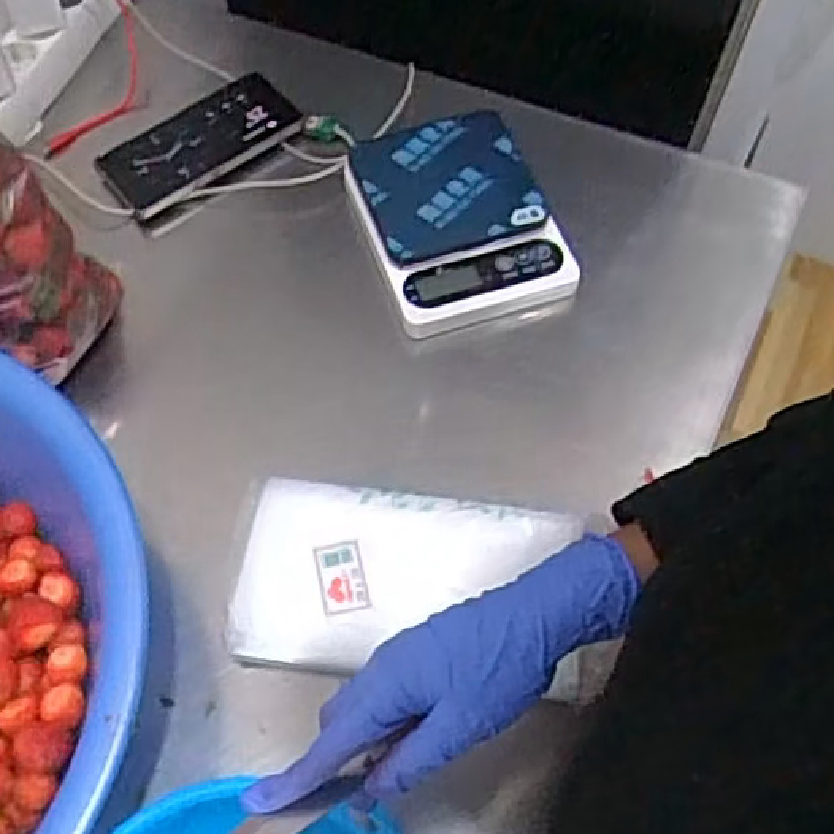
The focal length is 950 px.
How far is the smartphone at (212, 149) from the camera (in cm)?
79.6
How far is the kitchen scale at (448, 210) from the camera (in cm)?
73.4
